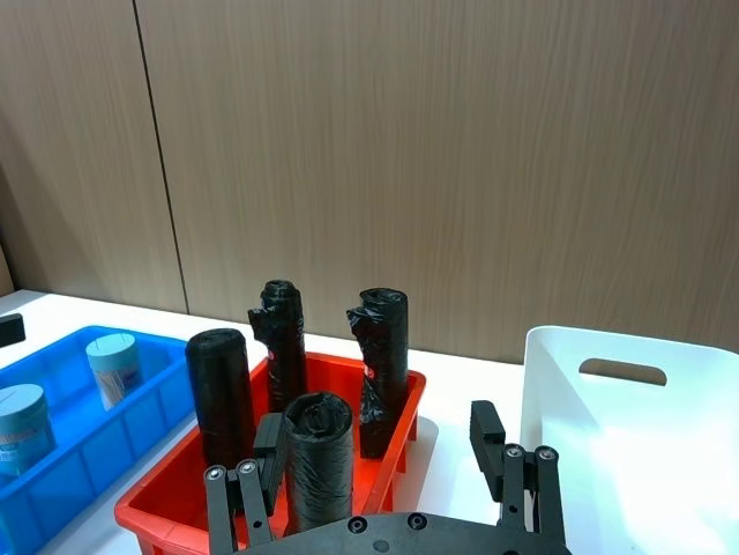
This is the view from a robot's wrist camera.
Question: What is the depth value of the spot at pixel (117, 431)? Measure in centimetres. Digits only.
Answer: 41.6

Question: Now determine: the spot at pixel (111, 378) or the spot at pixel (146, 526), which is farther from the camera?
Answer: spot at pixel (111, 378)

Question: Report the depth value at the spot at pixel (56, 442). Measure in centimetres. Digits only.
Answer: 47.6

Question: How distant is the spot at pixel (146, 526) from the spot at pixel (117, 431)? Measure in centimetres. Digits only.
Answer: 14.6

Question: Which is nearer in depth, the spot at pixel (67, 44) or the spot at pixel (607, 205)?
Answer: spot at pixel (607, 205)

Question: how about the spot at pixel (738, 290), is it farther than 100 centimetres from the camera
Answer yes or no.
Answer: no

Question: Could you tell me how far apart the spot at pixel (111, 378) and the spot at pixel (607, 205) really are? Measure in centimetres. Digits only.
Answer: 57.9

